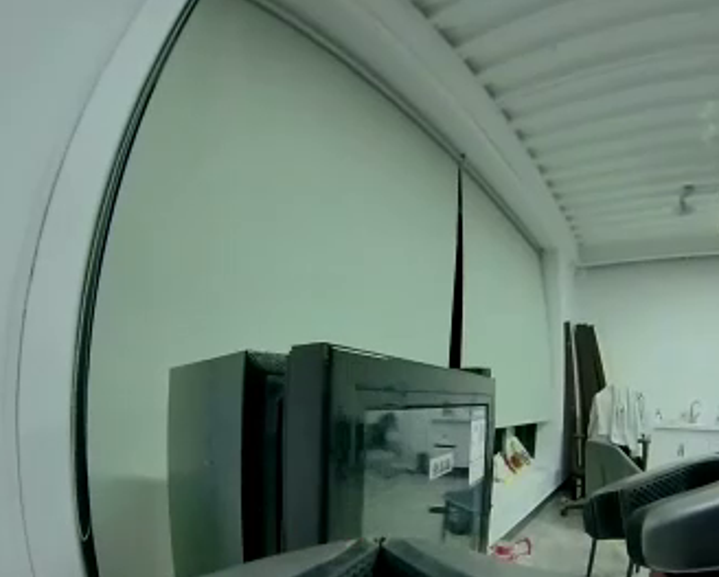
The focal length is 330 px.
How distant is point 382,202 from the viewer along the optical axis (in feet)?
5.230

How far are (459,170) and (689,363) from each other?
10.928ft

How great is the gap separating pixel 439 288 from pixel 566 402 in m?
2.218

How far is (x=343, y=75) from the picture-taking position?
1.530 m

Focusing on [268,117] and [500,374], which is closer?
[268,117]

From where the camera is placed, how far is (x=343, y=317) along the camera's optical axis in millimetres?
1304

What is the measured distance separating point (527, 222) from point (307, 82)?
2.360 metres

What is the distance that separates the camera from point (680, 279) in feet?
9.889

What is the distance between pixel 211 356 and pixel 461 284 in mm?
1523

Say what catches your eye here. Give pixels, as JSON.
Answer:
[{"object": "fridge", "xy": [338, 444]}]

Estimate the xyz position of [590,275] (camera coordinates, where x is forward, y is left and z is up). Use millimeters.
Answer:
(3804, -2947, 306)

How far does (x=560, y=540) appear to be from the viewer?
63.71 inches

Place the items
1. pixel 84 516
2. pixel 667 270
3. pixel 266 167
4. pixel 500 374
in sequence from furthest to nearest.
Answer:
1. pixel 667 270
2. pixel 500 374
3. pixel 266 167
4. pixel 84 516

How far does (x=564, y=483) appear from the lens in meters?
2.716

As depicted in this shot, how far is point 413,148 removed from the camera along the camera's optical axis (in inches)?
73.48

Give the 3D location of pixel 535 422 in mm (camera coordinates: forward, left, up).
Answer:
(2603, -1624, -1157)

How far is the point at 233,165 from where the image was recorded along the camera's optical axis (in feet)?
3.444

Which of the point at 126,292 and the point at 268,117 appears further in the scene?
the point at 268,117
